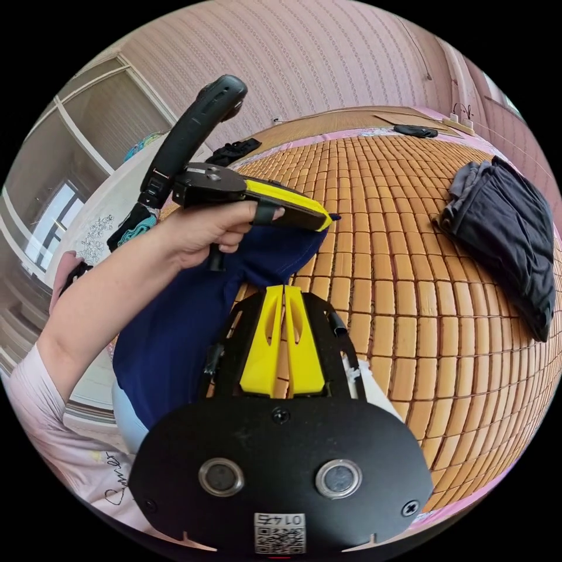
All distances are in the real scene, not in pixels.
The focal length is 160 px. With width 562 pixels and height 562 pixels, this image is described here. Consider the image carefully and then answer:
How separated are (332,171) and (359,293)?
1.012 feet

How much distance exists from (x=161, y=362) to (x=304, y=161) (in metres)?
0.610

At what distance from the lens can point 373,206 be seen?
227 mm

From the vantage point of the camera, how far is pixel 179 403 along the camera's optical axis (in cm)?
18.1

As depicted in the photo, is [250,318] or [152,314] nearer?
[250,318]

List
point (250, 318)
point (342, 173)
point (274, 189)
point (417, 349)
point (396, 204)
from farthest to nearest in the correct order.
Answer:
point (342, 173)
point (396, 204)
point (274, 189)
point (417, 349)
point (250, 318)

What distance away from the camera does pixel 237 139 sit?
1.242 meters

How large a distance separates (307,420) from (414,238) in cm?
24.2

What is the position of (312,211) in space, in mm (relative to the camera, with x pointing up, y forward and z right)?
(85, 177, 35)

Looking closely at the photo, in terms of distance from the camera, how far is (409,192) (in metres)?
0.211

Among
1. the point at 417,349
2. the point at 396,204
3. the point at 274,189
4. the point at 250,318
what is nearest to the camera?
the point at 250,318

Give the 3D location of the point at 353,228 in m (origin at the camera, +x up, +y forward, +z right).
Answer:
(0.084, 0.222, 0.107)

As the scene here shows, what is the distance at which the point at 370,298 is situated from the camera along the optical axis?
168 millimetres

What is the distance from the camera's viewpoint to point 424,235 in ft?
0.558

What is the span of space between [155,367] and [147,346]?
6.6cm

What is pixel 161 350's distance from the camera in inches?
9.62

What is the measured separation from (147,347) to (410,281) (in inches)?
18.66

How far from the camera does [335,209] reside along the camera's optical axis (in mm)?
255

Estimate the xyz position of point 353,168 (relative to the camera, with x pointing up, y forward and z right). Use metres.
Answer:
(0.267, 0.300, 0.165)

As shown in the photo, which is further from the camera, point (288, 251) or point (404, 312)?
point (288, 251)

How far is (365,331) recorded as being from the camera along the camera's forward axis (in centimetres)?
15.4

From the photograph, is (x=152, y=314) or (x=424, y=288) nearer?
(x=424, y=288)

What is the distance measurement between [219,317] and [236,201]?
0.159m
